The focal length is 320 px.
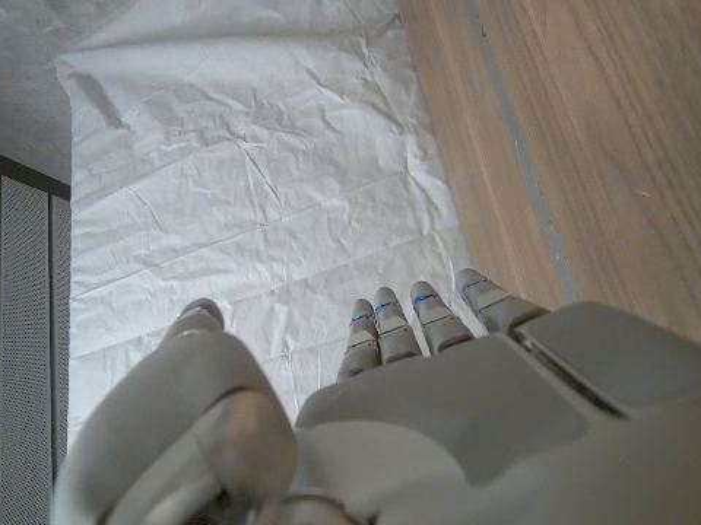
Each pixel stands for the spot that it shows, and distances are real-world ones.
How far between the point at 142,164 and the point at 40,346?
3.325 ft

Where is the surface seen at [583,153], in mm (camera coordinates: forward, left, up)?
(230, -148, 64)

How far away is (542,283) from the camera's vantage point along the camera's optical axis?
1.074 feet

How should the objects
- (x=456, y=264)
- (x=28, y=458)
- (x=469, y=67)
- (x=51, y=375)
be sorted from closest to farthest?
(x=469, y=67) → (x=456, y=264) → (x=28, y=458) → (x=51, y=375)

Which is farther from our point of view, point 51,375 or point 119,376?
point 51,375

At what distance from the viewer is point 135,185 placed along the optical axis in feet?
2.29

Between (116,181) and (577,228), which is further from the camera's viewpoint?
(116,181)

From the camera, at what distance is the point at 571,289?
28.0cm

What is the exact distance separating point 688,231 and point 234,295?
0.58 meters

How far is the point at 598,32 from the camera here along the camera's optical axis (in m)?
0.20

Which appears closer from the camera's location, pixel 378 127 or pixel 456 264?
pixel 456 264

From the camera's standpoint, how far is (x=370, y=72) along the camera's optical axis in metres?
0.64

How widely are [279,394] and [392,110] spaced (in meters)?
0.52

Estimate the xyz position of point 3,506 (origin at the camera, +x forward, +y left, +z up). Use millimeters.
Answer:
(923, 1152, -746)

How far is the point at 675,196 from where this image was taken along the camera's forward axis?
0.565 feet

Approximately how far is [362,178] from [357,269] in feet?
0.52

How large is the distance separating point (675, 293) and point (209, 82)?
83.3cm

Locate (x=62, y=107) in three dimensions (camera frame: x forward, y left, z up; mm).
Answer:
(1065, 1022, 506)

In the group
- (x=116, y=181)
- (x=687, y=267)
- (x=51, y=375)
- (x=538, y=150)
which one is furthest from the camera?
(x=51, y=375)

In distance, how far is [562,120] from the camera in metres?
0.24

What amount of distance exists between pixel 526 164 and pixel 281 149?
471 millimetres

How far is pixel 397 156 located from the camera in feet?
2.00

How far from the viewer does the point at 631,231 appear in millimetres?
204
